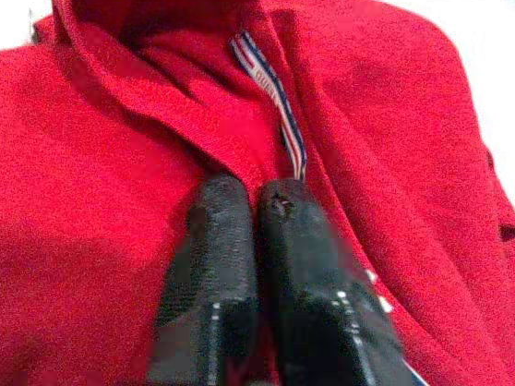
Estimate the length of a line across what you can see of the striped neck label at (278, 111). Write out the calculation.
Real span ≈ 4.9 cm
Edge pixels: (241, 32), (306, 169)
Span in the image = sqrt((306 - 241)^2 + (169 - 32)^2) = 152 px
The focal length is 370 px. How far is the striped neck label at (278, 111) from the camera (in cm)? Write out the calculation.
Depth = focal length * real span / span in the image = 370 * 4.9 / 152 = 11.9 cm
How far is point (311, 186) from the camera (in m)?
0.106
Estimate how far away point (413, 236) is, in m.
0.094
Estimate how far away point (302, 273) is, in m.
0.060
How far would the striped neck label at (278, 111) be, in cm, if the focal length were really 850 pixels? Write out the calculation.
Depth = focal length * real span / span in the image = 850 * 4.9 / 152 = 27.4 cm
